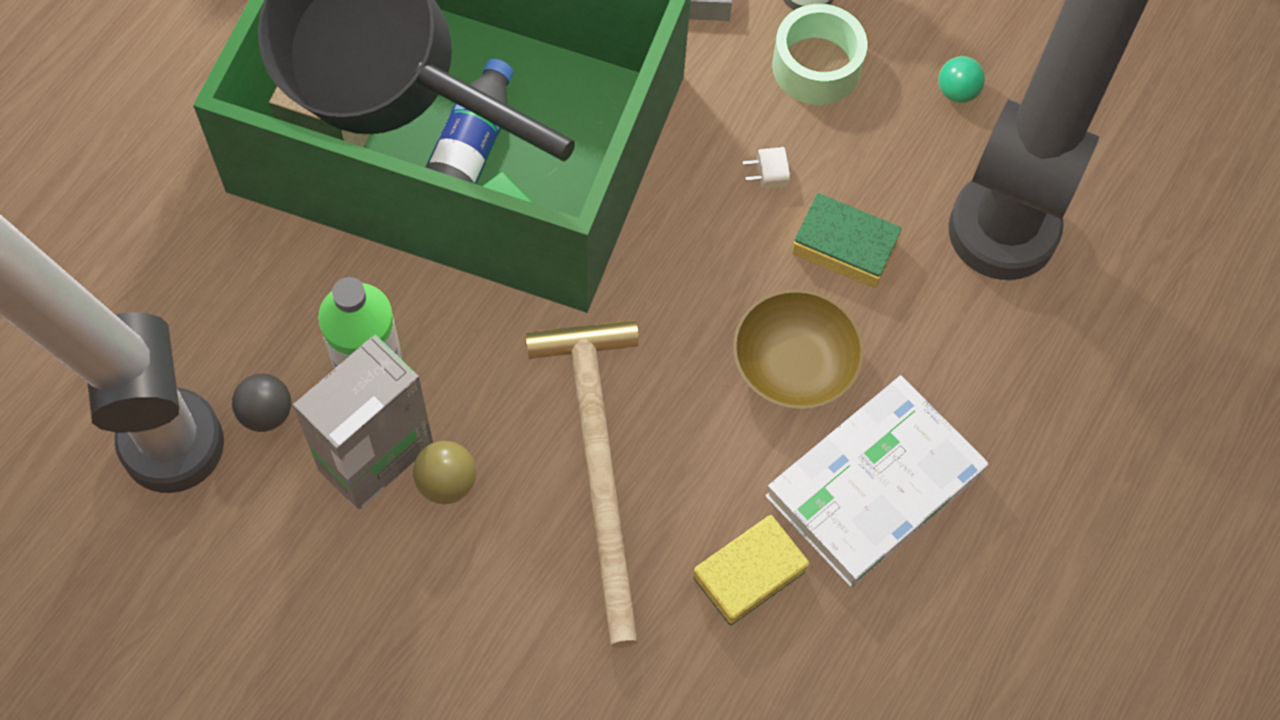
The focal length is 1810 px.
<question>What's the distance to the plug at (771, 168) from the camera position? Measure in meters. Number only.</question>
<answer>1.87</answer>
<question>Given 4 m, is the hammer at (598, 455) nearer the camera than that? Return a boolean.</question>
<answer>true</answer>
<question>From the camera, how far is the ball at (961, 79)? Measure in meters. Number only.</question>
<answer>1.90</answer>
<question>Need depth of the bottle at (469, 131) from the camera. Measure in meters. Number only.</question>
<answer>1.84</answer>
<question>Estimate depth: point (566, 170). Measure in meters. Number only.</question>
<answer>1.89</answer>
<question>I want to know how far point (952, 225) is from the camera. Measure in meters. Number only.</question>
<answer>1.85</answer>
<question>Find the distance between point (916, 518) and the camera. Measure in meters. Number only.</question>
<answer>1.72</answer>
<question>So how far away from us is point (832, 609) in this picture? Measure in meters. Number only.</question>
<answer>1.71</answer>
